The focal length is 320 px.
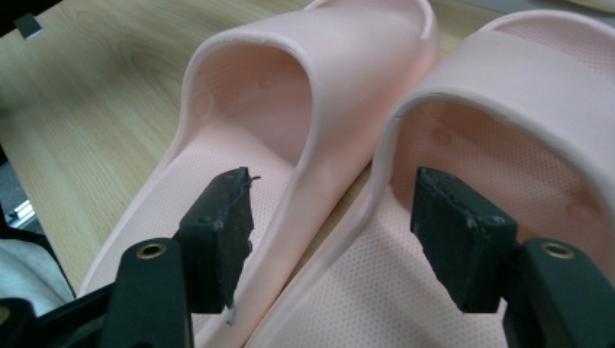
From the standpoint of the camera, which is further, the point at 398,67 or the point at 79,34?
the point at 79,34

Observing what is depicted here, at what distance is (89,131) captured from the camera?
238 millimetres

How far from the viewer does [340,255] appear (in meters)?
0.153

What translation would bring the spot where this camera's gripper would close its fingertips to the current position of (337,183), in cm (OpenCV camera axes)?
(0.7, -0.4, 4.8)

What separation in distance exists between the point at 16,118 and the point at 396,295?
326 millimetres

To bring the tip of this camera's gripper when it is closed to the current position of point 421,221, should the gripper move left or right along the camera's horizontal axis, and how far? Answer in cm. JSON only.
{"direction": "right", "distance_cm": 2.6}

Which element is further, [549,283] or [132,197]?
[132,197]

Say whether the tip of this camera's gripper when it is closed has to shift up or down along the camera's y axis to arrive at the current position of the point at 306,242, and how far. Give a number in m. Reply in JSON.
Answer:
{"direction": "down", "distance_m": 0.026}

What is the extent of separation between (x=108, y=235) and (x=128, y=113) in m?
0.100

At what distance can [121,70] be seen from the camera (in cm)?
27.1

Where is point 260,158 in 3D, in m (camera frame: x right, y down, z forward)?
(-0.027, -0.009, 0.184)

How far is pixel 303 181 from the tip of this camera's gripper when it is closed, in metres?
0.029

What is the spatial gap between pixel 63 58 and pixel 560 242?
1.272ft

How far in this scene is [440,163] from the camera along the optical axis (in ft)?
0.548

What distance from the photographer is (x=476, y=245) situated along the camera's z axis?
0.070 metres

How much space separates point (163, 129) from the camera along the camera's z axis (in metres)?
0.224

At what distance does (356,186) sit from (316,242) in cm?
3.8

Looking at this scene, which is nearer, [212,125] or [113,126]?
[212,125]

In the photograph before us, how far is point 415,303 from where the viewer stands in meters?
0.136

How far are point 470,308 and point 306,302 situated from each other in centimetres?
8.7

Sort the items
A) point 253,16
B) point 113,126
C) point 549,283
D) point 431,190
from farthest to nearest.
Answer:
point 253,16 > point 113,126 > point 431,190 > point 549,283

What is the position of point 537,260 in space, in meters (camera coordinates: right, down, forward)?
(0.047, 0.017, 0.063)

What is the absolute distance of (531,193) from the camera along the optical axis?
0.497 ft

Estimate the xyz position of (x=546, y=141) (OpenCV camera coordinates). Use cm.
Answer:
(6.5, -0.9, 8.5)

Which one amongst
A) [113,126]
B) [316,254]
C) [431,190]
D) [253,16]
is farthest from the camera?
[253,16]

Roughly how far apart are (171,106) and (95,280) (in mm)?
127

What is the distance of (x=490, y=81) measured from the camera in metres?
0.100
